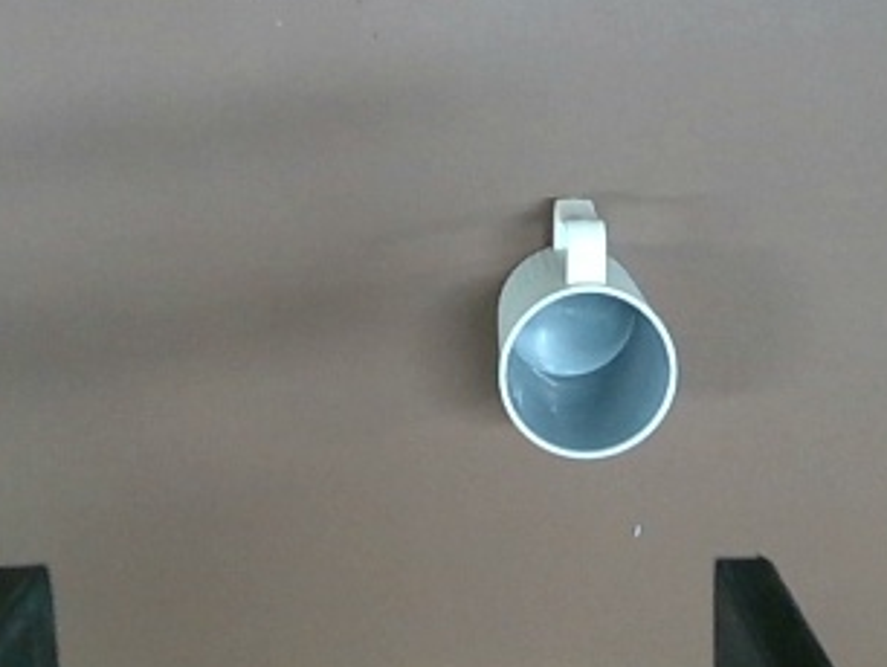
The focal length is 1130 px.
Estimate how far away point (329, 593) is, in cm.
63.8
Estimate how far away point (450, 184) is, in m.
0.593
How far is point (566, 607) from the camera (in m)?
0.639
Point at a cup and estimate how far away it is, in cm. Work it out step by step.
Location: (586, 352)
Edge pixels: (523, 262), (631, 444)
Size in the image = sqrt((631 - 523)**2 + (444 - 262)**2) = 212 px
Actual size ~ 10.9 cm
Depth = focal length * actual size / size in the image = 1130 * 10.9 / 212 = 58.1 cm
